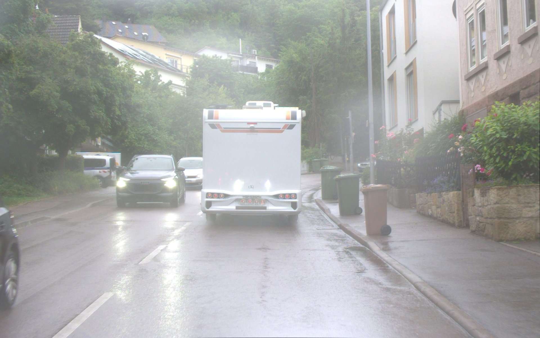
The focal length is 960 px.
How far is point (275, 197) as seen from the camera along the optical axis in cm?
2095

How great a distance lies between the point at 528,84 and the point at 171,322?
13.7 meters

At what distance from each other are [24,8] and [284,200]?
73.6 feet

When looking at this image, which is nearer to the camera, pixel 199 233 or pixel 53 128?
pixel 199 233

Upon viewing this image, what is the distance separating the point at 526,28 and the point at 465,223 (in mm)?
5199

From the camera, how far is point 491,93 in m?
24.3

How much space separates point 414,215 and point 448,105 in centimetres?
964

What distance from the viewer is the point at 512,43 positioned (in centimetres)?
2258

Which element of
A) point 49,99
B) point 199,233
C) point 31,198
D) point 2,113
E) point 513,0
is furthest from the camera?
point 49,99

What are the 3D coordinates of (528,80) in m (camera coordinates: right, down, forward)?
(5.60, -1.81, 20.76)

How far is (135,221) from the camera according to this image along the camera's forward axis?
23077 millimetres

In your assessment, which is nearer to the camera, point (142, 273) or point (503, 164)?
point (142, 273)

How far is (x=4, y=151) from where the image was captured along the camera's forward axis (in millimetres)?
33482

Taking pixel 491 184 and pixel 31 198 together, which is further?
pixel 31 198

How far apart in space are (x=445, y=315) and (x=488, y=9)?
648 inches

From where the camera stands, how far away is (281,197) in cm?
2094

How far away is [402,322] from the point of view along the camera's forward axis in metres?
9.13

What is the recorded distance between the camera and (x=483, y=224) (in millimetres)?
16658

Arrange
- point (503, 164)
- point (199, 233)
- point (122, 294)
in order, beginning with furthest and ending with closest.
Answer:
point (199, 233) → point (503, 164) → point (122, 294)

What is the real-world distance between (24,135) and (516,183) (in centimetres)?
2199

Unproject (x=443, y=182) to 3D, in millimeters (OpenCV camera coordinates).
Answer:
(3649, 341, 20043)

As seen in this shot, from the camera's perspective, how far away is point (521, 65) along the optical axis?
21.5 meters

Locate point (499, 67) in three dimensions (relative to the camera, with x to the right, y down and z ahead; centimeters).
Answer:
(564, -239, 2353)
